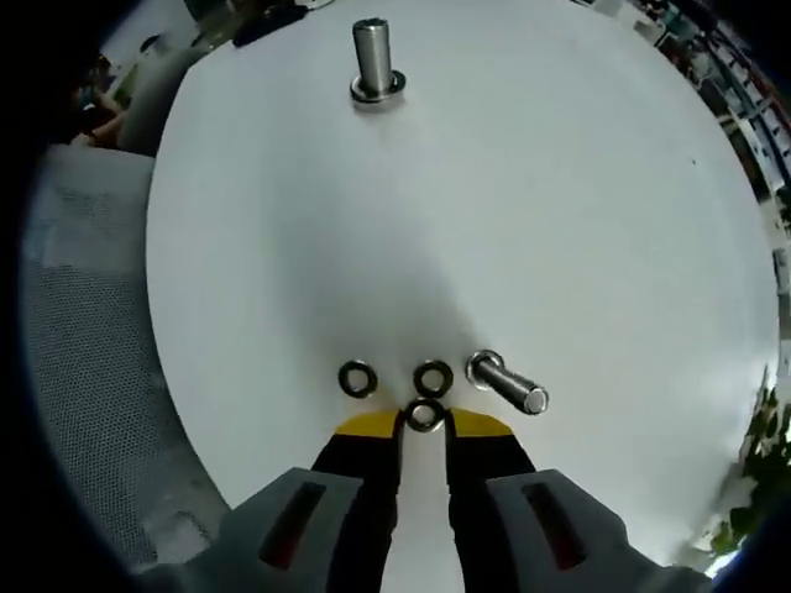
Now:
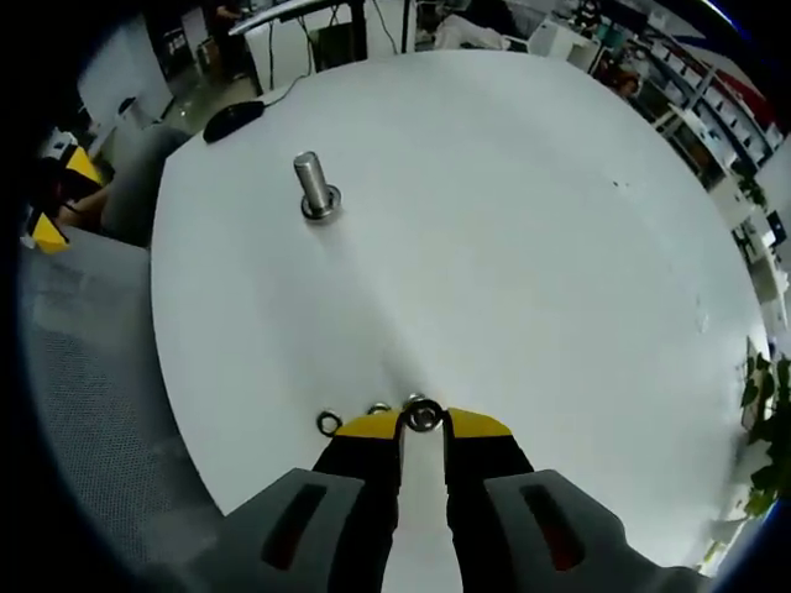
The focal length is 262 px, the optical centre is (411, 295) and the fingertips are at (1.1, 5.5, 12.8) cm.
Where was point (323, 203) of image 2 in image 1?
[382, 84]
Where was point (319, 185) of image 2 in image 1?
[381, 60]
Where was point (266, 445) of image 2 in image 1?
[262, 403]
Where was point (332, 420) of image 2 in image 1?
[361, 373]
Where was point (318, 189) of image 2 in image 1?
[378, 65]
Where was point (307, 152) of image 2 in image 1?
[373, 19]
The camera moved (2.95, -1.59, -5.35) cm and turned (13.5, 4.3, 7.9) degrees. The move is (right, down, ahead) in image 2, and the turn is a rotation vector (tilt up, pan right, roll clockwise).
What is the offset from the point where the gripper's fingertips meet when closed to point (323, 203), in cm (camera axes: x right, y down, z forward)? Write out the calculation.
Match in image 1: (382, 84)
Lens distortion: too large to triangulate
Estimated depth ≈ 19.7 cm
Right of the camera ≈ -7.2 cm
Down from the camera ≈ -7.6 cm
Offset = (right, down, depth) − fingertips = (-7.2, -7.6, 19.7) − (1.1, 5.5, 12.8) = (-8.3, -13.1, 6.9) cm
Is that point where the fingertips would close? no
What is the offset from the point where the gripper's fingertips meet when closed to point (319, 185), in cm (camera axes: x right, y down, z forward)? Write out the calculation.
Match in image 1: (381, 60)
Lens distortion: too large to triangulate
Estimated depth ≈ 18.1 cm
Right of the camera ≈ -7.1 cm
Down from the camera ≈ -8.5 cm
Offset = (right, down, depth) − fingertips = (-7.1, -8.5, 18.1) − (1.1, 5.5, 12.8) = (-8.2, -14.0, 5.3) cm
Is that point where the fingertips would close? no
